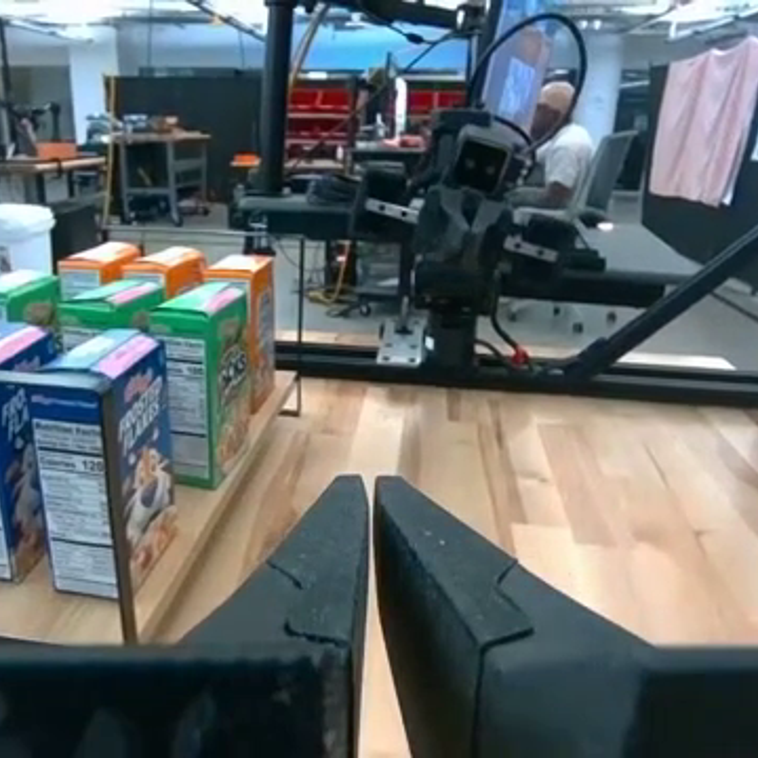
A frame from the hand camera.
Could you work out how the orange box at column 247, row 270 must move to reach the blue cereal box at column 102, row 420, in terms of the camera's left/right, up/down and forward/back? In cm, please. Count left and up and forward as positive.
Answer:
3.4, -10.6, -27.4
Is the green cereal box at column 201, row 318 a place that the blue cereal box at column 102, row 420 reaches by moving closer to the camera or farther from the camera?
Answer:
farther
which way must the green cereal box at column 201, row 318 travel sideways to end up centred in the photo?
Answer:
right
